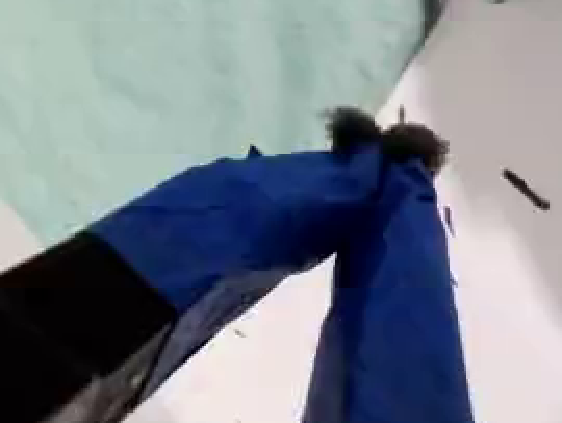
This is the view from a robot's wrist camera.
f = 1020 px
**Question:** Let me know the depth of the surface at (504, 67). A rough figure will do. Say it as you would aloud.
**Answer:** two hundred fifty-five millimetres

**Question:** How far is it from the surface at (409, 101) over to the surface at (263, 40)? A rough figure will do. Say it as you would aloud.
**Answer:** forty-eight millimetres

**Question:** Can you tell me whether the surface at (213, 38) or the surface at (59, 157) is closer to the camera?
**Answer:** the surface at (213, 38)

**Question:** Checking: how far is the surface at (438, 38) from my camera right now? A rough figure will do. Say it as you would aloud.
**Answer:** two hundred sixty-three millimetres

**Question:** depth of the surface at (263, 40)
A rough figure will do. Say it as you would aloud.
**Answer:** two hundred ninety-one millimetres

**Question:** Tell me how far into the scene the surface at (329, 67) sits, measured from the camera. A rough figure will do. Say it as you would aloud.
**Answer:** two hundred eighty-one millimetres

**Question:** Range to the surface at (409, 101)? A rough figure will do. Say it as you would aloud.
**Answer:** two hundred seventy-one millimetres

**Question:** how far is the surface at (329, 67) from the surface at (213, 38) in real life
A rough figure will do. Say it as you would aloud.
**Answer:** forty millimetres

